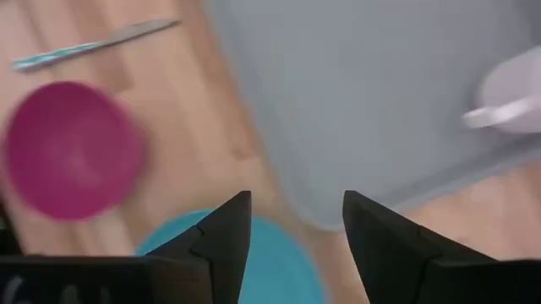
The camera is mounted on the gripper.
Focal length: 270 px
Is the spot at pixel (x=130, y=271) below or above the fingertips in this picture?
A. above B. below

B. below

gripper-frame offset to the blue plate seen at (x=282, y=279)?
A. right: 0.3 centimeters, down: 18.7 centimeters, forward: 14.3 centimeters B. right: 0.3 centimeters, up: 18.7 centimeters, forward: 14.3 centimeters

A. right: 0.3 centimeters, down: 18.7 centimeters, forward: 14.3 centimeters

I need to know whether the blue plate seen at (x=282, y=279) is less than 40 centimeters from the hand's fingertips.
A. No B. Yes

B. Yes

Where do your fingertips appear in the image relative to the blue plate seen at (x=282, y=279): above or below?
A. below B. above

B. above

